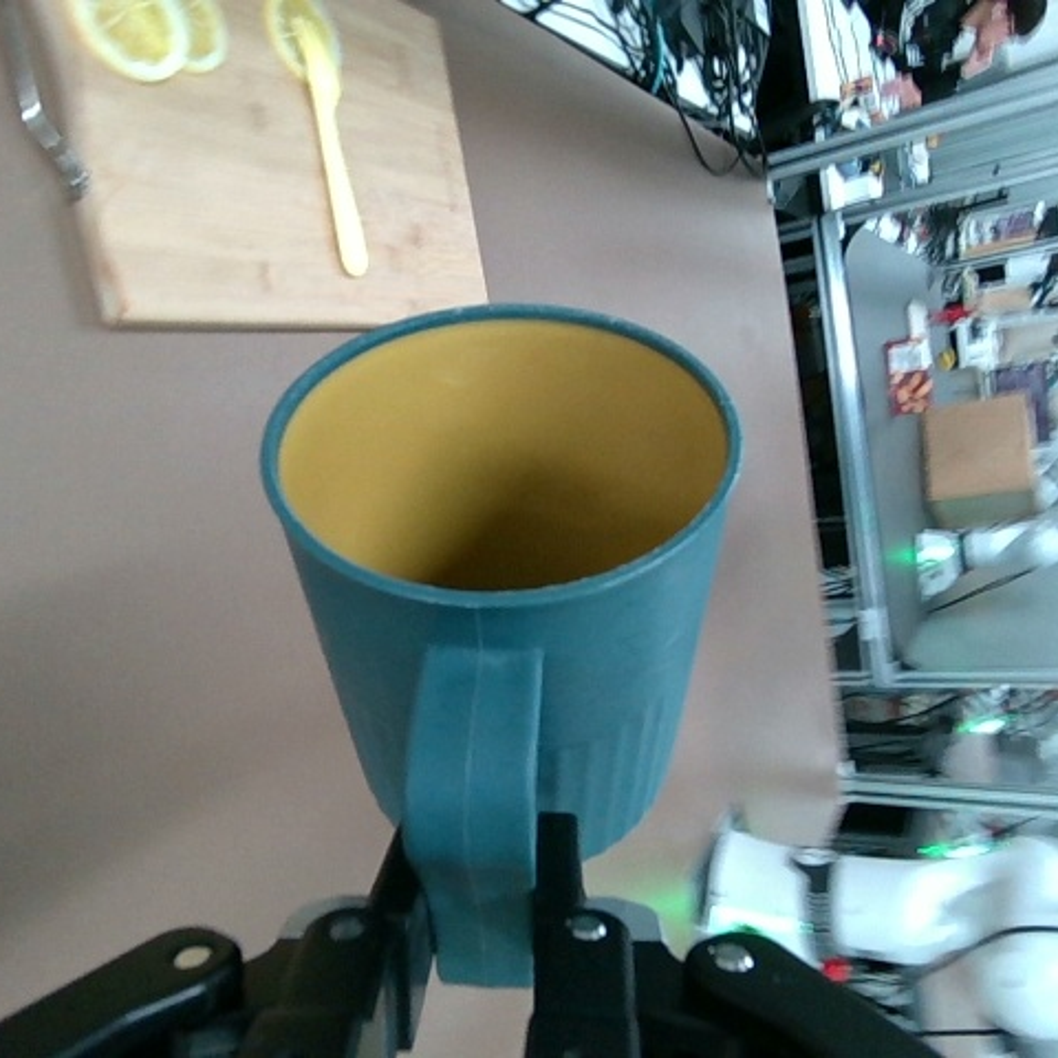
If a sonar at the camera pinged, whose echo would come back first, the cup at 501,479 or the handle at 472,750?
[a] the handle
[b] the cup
a
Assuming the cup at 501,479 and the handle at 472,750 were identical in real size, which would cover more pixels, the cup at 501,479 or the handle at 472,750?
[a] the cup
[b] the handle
b
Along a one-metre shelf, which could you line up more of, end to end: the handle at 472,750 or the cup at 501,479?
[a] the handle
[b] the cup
a
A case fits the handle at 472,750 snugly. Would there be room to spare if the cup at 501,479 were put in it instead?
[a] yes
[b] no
b
